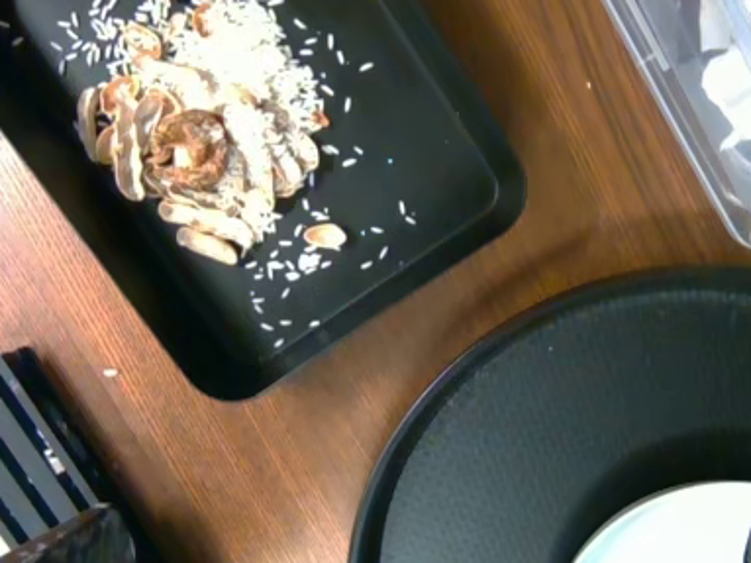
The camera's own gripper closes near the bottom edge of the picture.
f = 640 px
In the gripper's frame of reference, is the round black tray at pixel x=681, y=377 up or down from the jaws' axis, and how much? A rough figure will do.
4 inches down
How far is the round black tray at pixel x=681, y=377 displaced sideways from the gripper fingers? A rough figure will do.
5 inches to the right
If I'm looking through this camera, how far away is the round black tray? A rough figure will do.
13 inches
